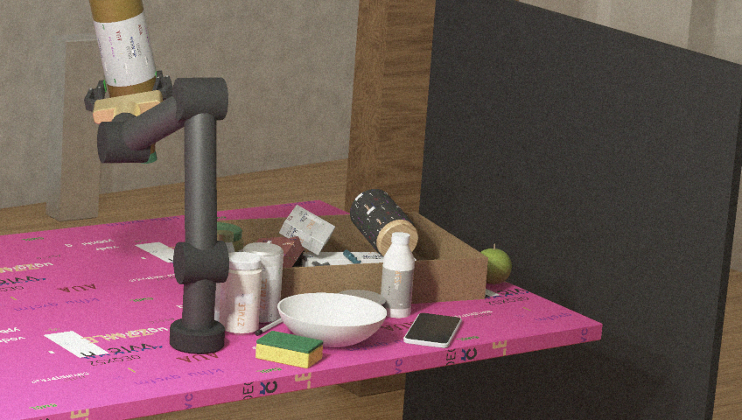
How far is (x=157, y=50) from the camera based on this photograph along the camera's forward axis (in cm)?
729.6

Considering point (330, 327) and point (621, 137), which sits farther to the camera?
point (621, 137)

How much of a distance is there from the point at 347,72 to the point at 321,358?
14.235ft

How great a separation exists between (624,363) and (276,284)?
81.6 centimetres

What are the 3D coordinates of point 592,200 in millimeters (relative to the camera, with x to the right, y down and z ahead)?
(412, -17, 4271)

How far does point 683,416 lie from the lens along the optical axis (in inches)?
162.39

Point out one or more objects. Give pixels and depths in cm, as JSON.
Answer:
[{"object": "box", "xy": [307, 229], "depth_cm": 397.5}, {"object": "jar", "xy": [381, 220], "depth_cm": 400.3}]

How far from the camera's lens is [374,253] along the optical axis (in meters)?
4.05

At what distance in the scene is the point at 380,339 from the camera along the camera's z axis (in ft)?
12.20

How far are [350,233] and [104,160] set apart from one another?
2.181ft

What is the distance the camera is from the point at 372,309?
373.5cm

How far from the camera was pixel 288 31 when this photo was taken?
7.65 meters

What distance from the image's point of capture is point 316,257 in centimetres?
400.1

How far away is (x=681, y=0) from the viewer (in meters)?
6.52

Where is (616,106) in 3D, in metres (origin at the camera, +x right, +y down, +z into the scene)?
(0.447, -0.189, 4.193)

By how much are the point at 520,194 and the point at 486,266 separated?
0.51m

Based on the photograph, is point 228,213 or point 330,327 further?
point 228,213

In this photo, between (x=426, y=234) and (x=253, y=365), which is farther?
(x=426, y=234)
